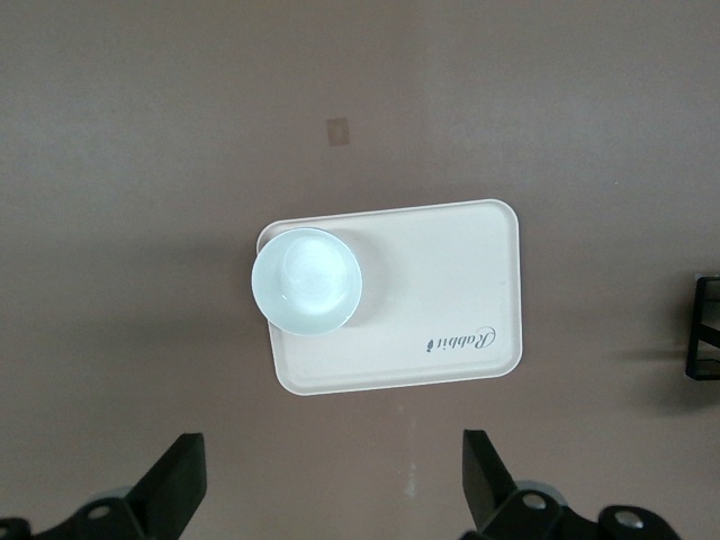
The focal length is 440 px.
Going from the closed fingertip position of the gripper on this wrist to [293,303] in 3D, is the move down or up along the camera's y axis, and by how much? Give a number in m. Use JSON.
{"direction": "up", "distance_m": 0.029}

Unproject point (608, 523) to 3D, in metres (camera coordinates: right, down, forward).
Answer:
(0.054, 0.055, 0.095)

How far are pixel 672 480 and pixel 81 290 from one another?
0.808 metres

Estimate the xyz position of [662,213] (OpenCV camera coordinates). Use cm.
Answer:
(35.3, -7.3, 51.1)

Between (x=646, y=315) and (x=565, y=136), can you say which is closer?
(x=565, y=136)

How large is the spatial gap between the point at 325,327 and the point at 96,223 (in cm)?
30.3

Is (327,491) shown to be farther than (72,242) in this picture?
Yes

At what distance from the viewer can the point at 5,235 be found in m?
0.519

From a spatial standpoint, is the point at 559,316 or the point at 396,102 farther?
the point at 559,316

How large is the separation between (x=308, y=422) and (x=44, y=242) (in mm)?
392

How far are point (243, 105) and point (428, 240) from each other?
260 millimetres

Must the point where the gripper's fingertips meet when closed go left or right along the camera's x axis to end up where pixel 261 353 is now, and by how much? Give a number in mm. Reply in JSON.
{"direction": "left", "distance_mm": 118}

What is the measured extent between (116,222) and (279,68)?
0.263m

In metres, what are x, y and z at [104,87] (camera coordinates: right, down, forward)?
(-0.291, -0.211, 0.484)

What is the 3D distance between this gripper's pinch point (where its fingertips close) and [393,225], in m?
0.373

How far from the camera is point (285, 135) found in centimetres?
49.4

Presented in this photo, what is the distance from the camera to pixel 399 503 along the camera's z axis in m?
0.592

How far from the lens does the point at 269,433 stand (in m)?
0.571

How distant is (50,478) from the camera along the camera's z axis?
58.7cm

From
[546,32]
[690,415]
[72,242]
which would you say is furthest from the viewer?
[690,415]

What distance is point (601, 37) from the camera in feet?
1.548

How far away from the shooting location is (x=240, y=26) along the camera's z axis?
1.546 feet

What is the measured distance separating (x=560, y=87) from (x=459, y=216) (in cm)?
18.0

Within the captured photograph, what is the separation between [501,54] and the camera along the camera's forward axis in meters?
0.476

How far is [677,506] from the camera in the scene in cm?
59.2

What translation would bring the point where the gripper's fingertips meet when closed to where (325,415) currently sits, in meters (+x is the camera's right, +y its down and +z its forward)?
(-0.039, 0.121, 0.401)

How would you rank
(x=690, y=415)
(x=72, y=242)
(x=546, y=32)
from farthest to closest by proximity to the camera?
(x=690, y=415) → (x=72, y=242) → (x=546, y=32)
